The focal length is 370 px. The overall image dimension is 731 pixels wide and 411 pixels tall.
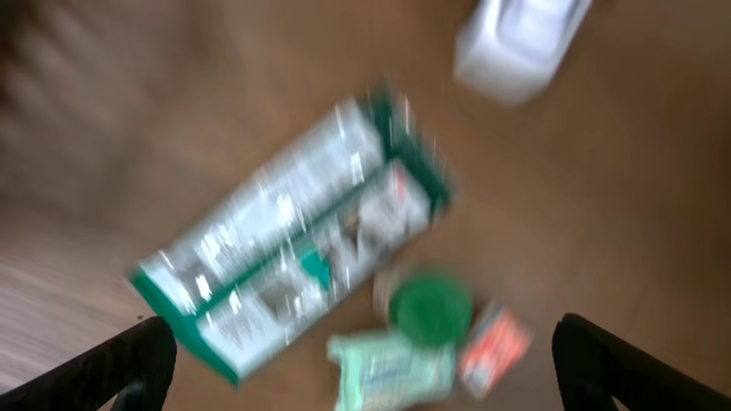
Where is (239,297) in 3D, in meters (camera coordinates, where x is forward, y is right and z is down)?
(0.334, -0.115, 0.082)

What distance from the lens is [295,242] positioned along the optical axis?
1.121 feet

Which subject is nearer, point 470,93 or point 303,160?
point 303,160

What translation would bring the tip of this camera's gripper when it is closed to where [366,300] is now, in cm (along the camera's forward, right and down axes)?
(27.8, 0.0, 6.1)

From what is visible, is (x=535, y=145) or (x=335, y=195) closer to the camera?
(x=335, y=195)

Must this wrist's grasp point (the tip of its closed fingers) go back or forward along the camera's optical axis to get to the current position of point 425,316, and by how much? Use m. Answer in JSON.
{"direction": "forward", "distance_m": 0.201}

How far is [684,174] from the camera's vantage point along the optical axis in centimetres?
44.7

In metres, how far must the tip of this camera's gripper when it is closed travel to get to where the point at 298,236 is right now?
0.26

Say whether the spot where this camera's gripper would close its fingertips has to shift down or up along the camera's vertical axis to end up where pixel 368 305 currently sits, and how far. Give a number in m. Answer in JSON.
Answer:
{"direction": "down", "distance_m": 0.066}

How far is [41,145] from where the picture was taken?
31.7 centimetres

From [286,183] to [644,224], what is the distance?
0.42 metres

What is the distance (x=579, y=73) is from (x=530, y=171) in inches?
5.11

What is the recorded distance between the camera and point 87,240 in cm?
32.4

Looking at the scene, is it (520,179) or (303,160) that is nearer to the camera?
(303,160)

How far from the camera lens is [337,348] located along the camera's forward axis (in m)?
0.34

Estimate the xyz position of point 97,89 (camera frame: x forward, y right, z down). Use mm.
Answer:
(325, -239, -104)

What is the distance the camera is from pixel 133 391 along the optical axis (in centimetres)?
8.1

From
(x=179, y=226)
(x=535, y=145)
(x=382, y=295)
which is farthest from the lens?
(x=535, y=145)

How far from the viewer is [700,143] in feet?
1.48

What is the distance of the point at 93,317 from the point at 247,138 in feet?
0.69

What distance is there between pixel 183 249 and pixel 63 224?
106 millimetres

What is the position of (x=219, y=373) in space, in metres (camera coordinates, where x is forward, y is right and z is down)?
(0.338, -0.135, 0.154)

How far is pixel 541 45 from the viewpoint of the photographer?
341mm

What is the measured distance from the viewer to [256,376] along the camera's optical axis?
35.3cm

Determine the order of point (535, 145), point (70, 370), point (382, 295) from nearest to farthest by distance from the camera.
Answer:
point (70, 370) → point (382, 295) → point (535, 145)

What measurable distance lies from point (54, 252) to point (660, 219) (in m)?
0.64

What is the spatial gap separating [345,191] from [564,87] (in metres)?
0.28
